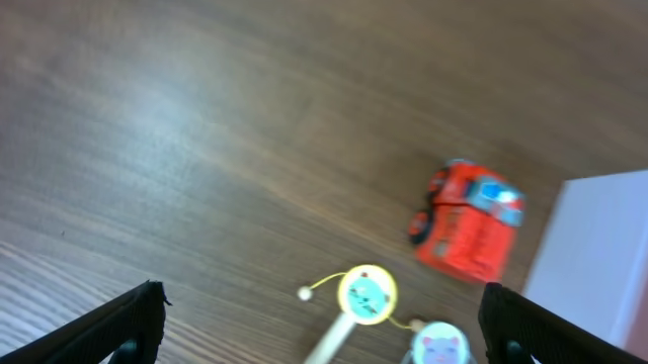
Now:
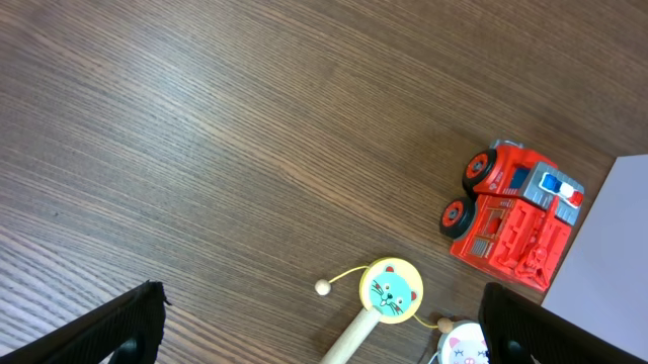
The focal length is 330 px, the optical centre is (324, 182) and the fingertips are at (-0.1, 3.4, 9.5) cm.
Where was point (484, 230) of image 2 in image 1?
[443, 235]
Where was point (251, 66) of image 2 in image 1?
[239, 101]
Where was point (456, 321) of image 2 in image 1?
[426, 321]
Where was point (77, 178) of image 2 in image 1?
[83, 200]
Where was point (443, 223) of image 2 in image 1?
[410, 233]
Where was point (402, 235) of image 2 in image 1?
[375, 244]
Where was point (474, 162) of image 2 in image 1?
[434, 178]
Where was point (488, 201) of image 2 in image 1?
[445, 210]
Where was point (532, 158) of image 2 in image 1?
[479, 172]
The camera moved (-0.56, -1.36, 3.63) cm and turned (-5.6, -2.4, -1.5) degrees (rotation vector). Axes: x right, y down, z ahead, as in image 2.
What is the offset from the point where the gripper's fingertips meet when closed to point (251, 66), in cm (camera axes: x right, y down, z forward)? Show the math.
Same point in image 1: (239, 101)
Lens distortion: small
Corrected for the turn = (239, 101) rotated by (5.6, 2.4, 1.5) degrees = (254, 65)
Parallax in x = 254 - 251 = 3 px, too small to triangulate
Estimated depth ~ 25.3 cm
Right of the camera = (x - centre x) * depth / focal length = (251 - 324) * 25.3 / 330 = -5.6 cm
Down from the camera = (y - centre y) * depth / focal length = (66 - 182) * 25.3 / 330 = -8.9 cm
Offset = (right, down, depth) - fingertips = (-5.6, -8.9, 25.3) - (-0.1, 3.4, 9.5) = (-5.5, -12.3, 15.8) cm
If I closed now, would that point be between the fingertips? no
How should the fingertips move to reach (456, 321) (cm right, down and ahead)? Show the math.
Same point in image 1: (426, 321)
Lens distortion: small
Corrected for the turn = (426, 321) rotated by (5.6, 2.4, 1.5) degrees = (434, 289)
Parallax in y = 289 - 321 = -32 px
Pixels from centre = 289 - 182 = 107 px
Depth = (focal length * move down - pixels from centre * move ahead) / parallax = (330 * (-1.36) - 107 * 3.63) / (-32) = (-448.8 - 388.41) / (-32) = -837.21 / (-32) = 26.2 cm
Right of the camera = (x - centre x) * depth / focal length = (456 - 324) * 26.2 / 330 = 10.5 cm
Down from the camera = (y - centre y) * depth / focal length = (321 - 182) * 26.2 / 330 = 11.0 cm
Offset = (right, down, depth) - fingertips = (10.5, 11.0, 26.2) - (-0.1, 3.4, 9.5) = (10.6, 7.6, 16.7) cm
If I closed now, would that point be between the fingertips? no
